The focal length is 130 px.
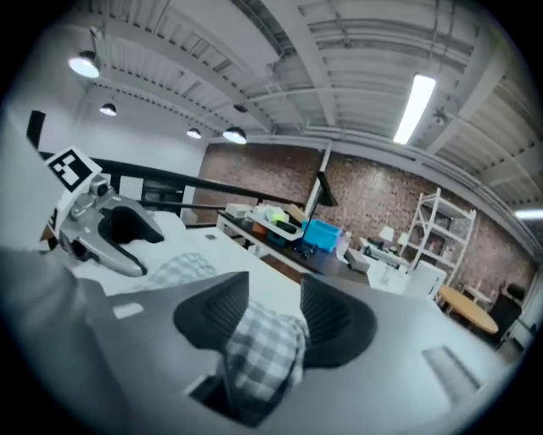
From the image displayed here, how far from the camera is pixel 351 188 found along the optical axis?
94.22 inches

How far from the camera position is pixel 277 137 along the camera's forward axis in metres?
3.264

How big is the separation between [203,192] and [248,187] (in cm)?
293.8

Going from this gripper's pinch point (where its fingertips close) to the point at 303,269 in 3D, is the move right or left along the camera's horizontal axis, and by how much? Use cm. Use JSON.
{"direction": "right", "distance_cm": 16.6}

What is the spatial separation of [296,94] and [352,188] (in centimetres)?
215.3

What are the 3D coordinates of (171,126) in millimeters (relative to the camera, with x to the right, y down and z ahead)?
(-4116, -3455, 3776)

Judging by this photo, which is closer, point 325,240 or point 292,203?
point 325,240

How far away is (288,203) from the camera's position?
224.1 cm

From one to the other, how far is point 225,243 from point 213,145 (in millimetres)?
6414

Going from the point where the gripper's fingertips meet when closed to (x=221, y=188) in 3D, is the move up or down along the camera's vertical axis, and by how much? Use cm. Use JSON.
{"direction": "up", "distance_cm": 25.9}

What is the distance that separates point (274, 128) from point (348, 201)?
9.557ft

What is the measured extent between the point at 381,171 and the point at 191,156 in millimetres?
6834

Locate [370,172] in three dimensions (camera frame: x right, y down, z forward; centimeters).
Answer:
(197.6, -80.8, 219.2)

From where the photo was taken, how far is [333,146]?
2.564m

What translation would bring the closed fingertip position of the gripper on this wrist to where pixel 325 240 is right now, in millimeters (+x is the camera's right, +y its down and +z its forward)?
(395, 166, 802)

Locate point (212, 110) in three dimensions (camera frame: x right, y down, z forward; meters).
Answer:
(-1.984, -3.300, 3.279)

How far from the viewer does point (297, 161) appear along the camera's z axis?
10.126 ft

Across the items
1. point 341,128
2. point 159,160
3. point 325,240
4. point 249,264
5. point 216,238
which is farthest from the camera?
point 159,160

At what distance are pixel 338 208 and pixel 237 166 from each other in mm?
3553

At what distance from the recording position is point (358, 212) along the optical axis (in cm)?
230.0

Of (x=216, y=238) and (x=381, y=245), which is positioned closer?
(x=216, y=238)

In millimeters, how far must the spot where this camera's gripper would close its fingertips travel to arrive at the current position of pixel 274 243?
675

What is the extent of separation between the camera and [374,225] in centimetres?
211.8

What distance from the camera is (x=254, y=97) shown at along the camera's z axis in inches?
90.87

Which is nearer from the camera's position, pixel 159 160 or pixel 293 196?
pixel 293 196

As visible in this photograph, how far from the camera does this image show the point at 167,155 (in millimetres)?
4136

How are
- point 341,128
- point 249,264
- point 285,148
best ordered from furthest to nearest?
point 285,148
point 341,128
point 249,264
